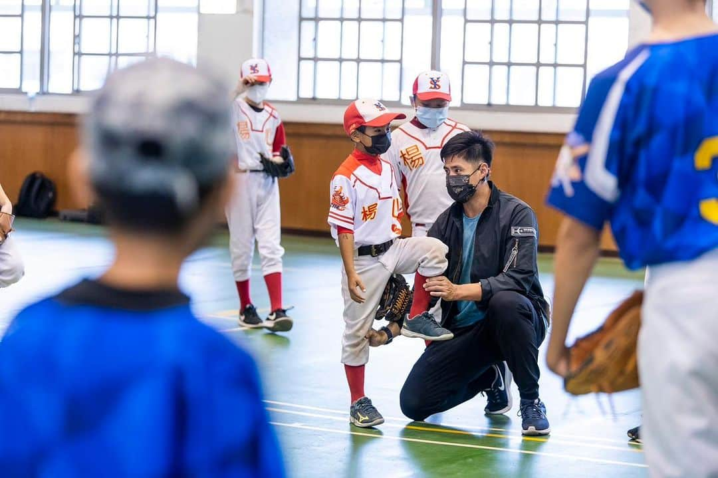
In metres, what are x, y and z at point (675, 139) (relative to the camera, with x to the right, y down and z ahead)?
(0.61, -0.19, 2.06)

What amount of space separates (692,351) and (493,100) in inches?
554

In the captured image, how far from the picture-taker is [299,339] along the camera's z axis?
7914 mm

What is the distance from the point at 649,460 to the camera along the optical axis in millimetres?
2055

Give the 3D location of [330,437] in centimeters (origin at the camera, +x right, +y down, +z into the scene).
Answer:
(-14, 97, 524)

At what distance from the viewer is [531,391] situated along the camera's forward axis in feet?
17.7

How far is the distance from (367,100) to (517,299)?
1.49 meters

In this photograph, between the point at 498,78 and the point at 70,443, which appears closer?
the point at 70,443

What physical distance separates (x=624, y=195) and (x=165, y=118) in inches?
45.2

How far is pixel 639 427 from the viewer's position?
5441 mm

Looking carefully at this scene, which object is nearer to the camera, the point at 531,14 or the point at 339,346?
the point at 339,346

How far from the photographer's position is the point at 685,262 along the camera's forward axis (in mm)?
2014

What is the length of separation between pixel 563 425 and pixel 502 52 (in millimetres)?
10921

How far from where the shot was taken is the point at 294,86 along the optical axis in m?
16.7

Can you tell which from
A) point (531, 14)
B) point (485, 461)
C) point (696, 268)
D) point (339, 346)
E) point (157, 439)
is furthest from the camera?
point (531, 14)

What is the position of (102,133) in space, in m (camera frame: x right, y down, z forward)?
(-0.31, -0.13, 1.30)

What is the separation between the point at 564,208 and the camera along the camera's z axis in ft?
7.20

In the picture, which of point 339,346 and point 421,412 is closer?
point 421,412

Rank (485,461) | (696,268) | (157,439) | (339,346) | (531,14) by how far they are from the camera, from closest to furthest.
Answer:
(157,439) → (696,268) → (485,461) → (339,346) → (531,14)

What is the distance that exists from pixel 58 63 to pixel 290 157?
35.3 ft

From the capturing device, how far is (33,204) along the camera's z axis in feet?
57.7

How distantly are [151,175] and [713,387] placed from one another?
1187 millimetres

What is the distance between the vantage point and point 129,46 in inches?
710
